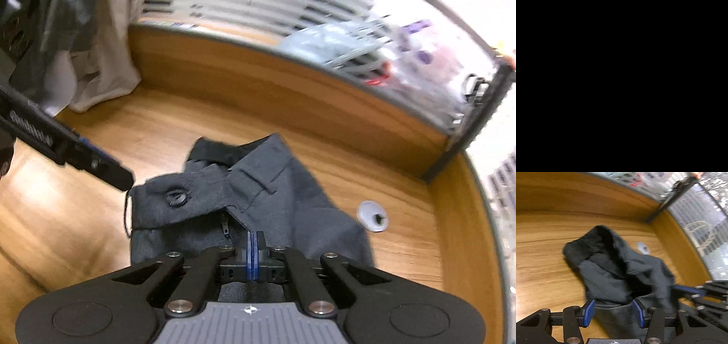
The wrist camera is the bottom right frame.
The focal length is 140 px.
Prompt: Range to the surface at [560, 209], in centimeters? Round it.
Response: 35 cm.

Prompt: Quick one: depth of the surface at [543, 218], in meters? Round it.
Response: Maybe 0.30 m.

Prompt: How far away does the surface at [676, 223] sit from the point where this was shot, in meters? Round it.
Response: Around 0.58 m.

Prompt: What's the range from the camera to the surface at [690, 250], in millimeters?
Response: 551 mm or so.

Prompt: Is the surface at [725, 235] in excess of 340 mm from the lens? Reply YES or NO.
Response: YES

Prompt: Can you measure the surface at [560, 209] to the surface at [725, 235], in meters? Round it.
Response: The distance is about 0.61 m.

